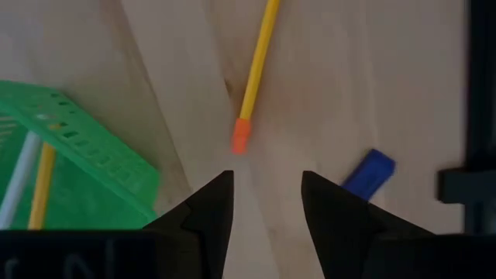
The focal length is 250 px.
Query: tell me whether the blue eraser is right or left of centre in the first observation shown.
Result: right
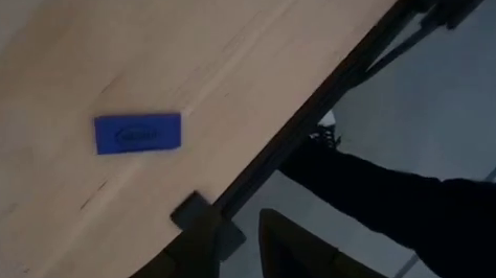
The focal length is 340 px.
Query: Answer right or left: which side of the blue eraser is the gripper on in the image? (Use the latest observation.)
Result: right
